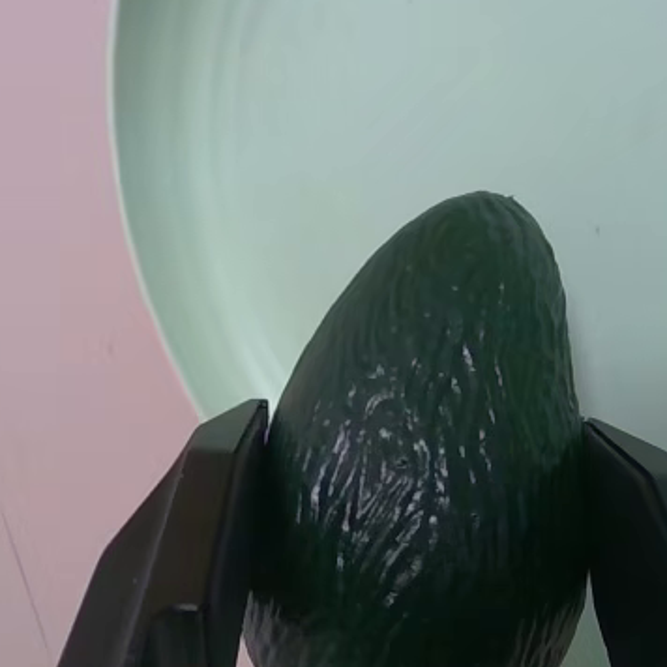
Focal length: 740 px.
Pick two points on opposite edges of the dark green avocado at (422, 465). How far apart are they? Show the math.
Actual size ≈ 4.5 cm
Endpoints: (266, 447), (580, 484)
Size in pixels = √((580 − 266)² + (484 − 447)²) = 316 px
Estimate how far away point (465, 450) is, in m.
0.096
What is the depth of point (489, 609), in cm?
9.5
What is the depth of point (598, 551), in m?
0.108
